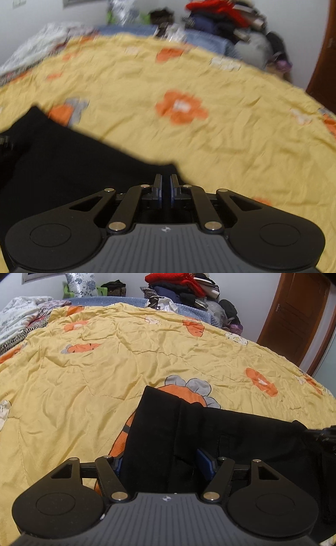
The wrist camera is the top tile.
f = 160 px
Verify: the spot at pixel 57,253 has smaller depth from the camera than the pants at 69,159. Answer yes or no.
yes
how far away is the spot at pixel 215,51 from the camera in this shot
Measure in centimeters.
around 74.3 cm
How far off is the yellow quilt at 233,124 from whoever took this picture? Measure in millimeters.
around 268 mm
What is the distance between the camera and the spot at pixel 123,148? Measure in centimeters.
around 22.4 cm
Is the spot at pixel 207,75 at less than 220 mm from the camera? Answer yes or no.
no
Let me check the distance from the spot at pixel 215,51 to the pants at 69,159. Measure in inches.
around 32.2 in
